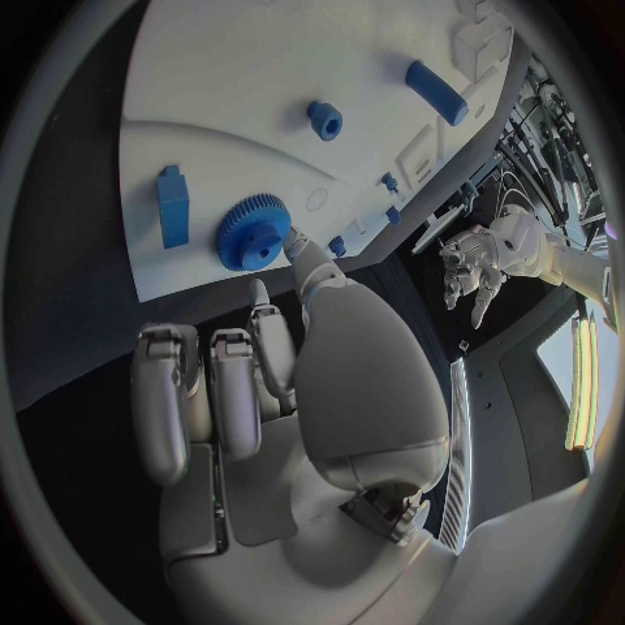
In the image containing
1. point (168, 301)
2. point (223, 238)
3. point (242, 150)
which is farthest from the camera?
point (168, 301)

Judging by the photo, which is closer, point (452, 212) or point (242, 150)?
point (242, 150)

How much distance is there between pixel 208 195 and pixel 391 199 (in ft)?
0.824

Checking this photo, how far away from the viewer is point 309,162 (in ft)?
0.295

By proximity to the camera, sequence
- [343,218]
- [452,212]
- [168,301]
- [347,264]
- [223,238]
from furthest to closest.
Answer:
1. [452,212]
2. [347,264]
3. [343,218]
4. [168,301]
5. [223,238]

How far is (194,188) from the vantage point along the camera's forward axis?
7.1 centimetres

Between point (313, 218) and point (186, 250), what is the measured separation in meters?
0.116

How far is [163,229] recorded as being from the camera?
0.175 feet

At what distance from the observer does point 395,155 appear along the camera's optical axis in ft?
0.467

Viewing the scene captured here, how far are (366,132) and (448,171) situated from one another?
33.3 cm

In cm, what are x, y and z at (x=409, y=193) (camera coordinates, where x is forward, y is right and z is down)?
(24.6, 17.5, -16.4)

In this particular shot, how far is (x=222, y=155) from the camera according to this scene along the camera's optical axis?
0.068 metres

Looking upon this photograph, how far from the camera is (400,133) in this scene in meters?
0.114

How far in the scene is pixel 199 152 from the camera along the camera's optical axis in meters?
0.059

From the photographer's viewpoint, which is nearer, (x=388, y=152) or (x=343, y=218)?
(x=388, y=152)

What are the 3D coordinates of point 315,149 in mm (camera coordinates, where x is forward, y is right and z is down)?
(84, 5, -75)

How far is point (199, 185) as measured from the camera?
0.238ft

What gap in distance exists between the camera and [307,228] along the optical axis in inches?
6.87

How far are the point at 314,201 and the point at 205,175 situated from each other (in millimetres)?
96

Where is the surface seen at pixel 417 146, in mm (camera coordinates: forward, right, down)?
(131, 115, -140)

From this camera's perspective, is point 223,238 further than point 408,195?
No

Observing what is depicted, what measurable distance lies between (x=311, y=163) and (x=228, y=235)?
2.44 inches

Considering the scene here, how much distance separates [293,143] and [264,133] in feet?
0.059
